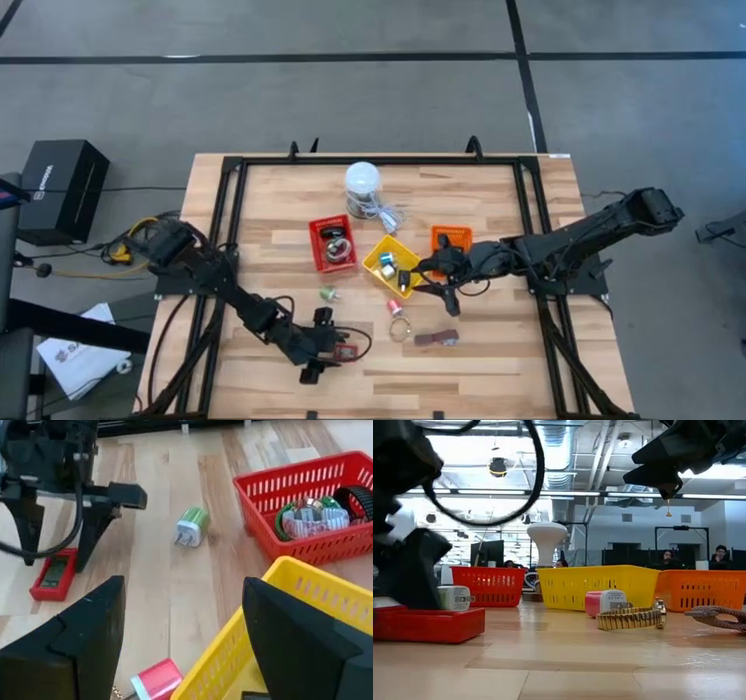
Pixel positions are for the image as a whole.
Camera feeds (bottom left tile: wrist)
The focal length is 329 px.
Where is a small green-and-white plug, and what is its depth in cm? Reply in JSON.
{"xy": [189, 525], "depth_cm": 35.3}
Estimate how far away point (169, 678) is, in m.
0.237
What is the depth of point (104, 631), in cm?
7.8
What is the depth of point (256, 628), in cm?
9.3
